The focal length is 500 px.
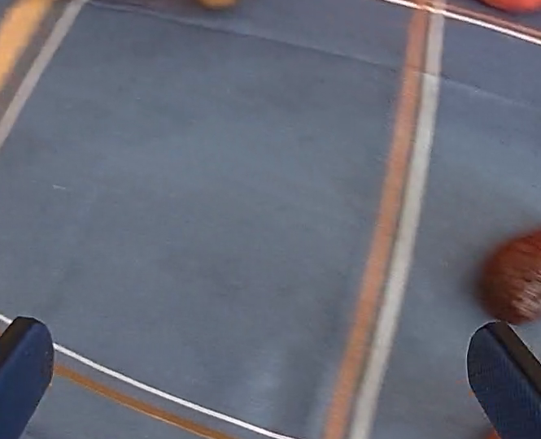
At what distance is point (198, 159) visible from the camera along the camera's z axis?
0.219 meters

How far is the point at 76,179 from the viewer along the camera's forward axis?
21.7 cm

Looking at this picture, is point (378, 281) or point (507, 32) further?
point (507, 32)

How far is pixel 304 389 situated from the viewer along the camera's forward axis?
0.600 ft

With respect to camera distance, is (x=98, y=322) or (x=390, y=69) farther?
(x=390, y=69)

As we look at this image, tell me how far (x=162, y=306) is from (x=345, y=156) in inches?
3.97

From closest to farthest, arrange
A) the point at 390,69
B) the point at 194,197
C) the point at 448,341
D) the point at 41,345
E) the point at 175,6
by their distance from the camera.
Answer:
the point at 41,345, the point at 448,341, the point at 194,197, the point at 390,69, the point at 175,6

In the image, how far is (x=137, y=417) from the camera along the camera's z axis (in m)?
0.179

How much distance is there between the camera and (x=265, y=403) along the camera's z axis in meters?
0.181

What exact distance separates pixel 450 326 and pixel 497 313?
0.065 ft

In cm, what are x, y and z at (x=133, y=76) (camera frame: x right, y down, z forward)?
(-6.9, -7.1, 23.7)

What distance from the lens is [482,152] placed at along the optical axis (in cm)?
21.4

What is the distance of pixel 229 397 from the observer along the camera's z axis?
0.182 m

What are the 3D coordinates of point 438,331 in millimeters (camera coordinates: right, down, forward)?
(67, 45, 189)

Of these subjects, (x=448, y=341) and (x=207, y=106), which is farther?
(x=207, y=106)

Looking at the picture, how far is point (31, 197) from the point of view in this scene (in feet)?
0.703

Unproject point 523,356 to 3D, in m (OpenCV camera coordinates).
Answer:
(0.052, 0.029, 0.092)

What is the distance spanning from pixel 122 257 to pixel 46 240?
38 millimetres

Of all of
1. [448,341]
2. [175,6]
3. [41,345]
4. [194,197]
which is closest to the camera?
[41,345]

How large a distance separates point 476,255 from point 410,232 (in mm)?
31

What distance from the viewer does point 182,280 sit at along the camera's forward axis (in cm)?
19.9

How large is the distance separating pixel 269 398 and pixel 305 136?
0.113 m

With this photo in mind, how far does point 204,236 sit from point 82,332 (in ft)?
0.213
